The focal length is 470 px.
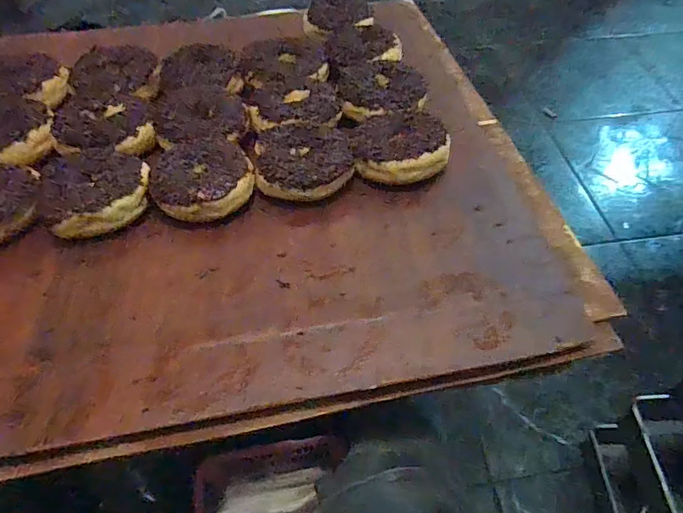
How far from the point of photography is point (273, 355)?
0.341 meters

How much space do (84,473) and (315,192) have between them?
40.3 cm

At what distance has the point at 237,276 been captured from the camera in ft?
1.271

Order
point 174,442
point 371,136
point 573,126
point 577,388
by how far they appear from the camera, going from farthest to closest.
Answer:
point 573,126 → point 577,388 → point 371,136 → point 174,442

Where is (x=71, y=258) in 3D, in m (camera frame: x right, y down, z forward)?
(-0.224, 0.002, 0.402)

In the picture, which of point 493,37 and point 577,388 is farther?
point 493,37

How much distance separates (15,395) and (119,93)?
315 millimetres

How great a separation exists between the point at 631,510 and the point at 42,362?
2.078ft

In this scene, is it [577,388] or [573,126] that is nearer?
[577,388]

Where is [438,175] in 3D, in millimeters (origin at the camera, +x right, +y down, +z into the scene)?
(93, -78, 447)

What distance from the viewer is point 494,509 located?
648 millimetres

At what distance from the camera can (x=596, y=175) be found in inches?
42.78

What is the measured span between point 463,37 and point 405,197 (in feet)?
4.660

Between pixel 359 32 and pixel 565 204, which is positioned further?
pixel 565 204

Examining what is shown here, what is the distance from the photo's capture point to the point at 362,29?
0.583m

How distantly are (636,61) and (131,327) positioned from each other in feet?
5.499

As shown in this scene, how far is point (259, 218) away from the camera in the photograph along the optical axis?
428 millimetres

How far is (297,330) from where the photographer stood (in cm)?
35.2

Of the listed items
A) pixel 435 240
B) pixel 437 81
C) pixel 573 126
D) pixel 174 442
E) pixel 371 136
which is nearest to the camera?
pixel 174 442

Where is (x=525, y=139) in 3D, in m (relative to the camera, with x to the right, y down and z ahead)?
(0.488, -0.311, 1.230)

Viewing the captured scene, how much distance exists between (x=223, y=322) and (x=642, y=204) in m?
1.007

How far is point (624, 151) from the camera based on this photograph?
1.171 m

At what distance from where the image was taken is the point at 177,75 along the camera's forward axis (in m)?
0.528
